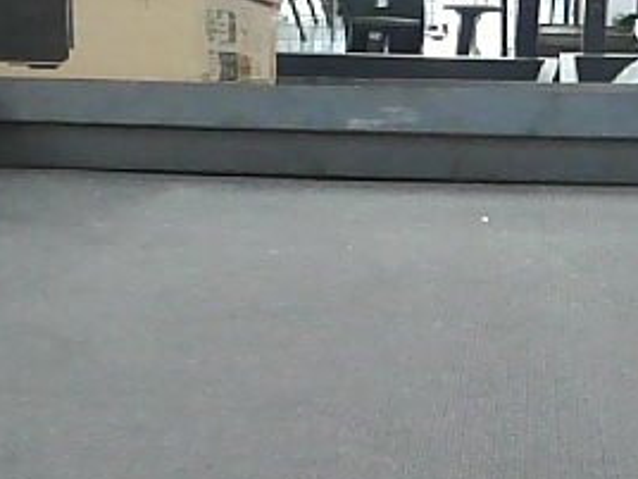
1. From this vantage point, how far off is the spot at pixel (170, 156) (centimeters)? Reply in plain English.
The estimated depth of the spot at pixel (170, 156) from the camera is 99.7 cm.
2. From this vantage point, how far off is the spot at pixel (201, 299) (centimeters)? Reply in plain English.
The estimated depth of the spot at pixel (201, 299) from the camera is 70.1 cm.
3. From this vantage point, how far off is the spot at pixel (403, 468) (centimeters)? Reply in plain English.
The estimated depth of the spot at pixel (403, 468) from the camera is 48.3 cm.
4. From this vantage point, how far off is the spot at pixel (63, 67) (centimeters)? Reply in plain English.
The estimated depth of the spot at pixel (63, 67) from the camera is 101.2 cm.
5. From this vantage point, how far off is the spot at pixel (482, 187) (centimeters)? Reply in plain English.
The estimated depth of the spot at pixel (482, 187) from the camera is 93.1 cm.
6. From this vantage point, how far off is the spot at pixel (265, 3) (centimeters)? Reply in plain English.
The estimated depth of the spot at pixel (265, 3) from the camera is 114.6 cm.
